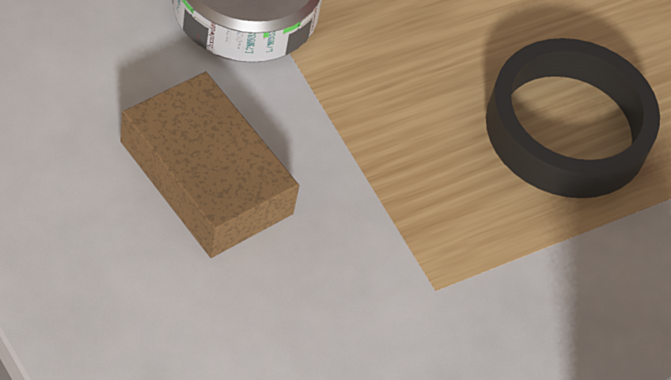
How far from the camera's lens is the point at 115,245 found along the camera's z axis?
2.914 feet

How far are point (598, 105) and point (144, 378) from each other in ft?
1.041

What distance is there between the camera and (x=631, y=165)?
0.935 m

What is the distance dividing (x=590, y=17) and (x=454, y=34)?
87 millimetres

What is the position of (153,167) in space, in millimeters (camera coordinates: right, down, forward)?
(-96, -12, 900)

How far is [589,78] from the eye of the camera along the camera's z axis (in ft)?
3.250

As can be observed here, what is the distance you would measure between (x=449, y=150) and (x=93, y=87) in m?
0.201

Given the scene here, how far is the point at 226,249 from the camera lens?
2.936 ft

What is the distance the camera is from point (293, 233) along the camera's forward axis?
90.8 cm

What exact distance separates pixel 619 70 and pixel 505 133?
8.4 cm

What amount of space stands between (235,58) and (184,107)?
64 mm

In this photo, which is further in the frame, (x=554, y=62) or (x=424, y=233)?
(x=554, y=62)

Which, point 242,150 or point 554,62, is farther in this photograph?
point 554,62

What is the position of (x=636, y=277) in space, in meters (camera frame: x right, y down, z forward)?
(0.163, 0.047, 0.923)

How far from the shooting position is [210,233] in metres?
0.875

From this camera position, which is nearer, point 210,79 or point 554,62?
point 210,79

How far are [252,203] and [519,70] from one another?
0.600 feet

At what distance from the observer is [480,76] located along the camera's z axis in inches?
38.83

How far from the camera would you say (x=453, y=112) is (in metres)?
0.969

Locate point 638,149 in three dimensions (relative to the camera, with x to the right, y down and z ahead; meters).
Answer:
(0.167, -0.023, 0.941)

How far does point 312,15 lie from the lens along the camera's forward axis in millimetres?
959
